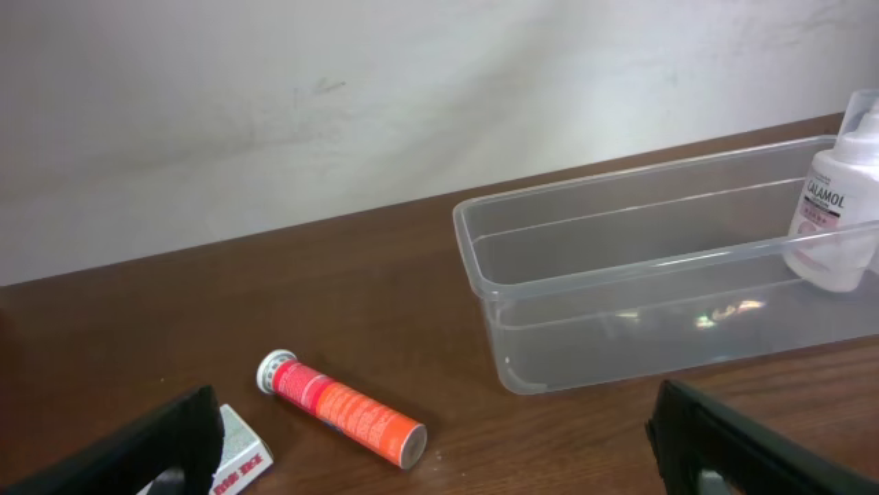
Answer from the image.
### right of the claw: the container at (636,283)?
Yes

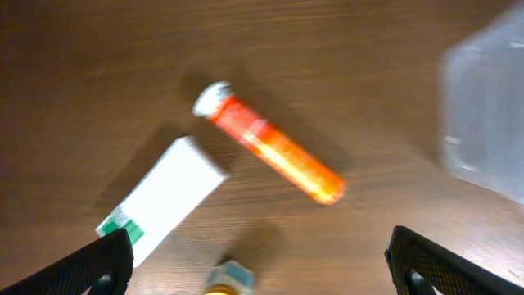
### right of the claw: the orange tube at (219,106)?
No

